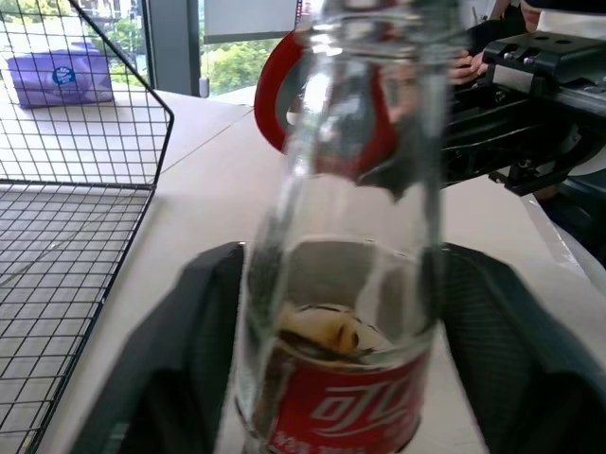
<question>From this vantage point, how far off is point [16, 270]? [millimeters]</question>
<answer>225 mm</answer>
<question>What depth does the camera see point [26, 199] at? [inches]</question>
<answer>11.6 in</answer>
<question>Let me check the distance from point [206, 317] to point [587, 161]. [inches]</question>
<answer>6.0 in</answer>
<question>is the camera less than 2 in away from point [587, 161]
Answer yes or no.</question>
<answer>No</answer>
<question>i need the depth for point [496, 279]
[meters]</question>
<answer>0.074 m</answer>
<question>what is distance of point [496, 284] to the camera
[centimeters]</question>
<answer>7.3 cm</answer>
